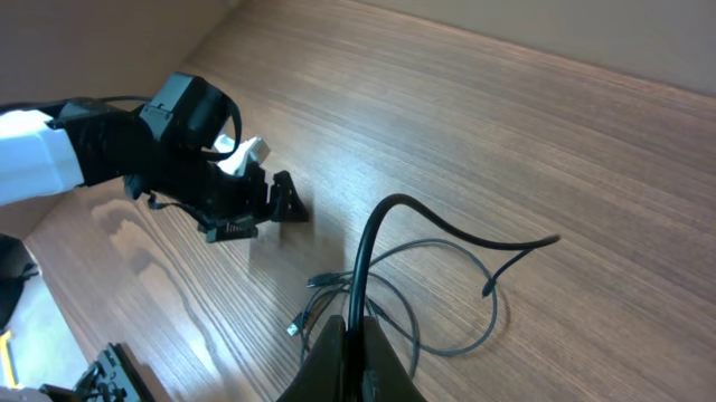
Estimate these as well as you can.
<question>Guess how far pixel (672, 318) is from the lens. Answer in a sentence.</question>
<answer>In camera coordinates, pixel (672, 318) has a depth of 35.8 cm.</answer>
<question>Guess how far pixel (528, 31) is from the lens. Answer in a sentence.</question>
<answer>In camera coordinates, pixel (528, 31) has a depth of 52.2 cm.</answer>
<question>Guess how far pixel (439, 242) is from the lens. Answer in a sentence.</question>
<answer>In camera coordinates, pixel (439, 242) has a depth of 46.4 cm.</answer>
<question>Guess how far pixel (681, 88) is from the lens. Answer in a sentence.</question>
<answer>In camera coordinates, pixel (681, 88) has a depth of 44.5 cm.</answer>
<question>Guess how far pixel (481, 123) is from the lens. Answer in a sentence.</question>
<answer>In camera coordinates, pixel (481, 123) has a depth of 51.5 cm.</answer>
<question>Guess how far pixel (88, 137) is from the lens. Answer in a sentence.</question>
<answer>In camera coordinates, pixel (88, 137) has a depth of 28.9 cm.</answer>
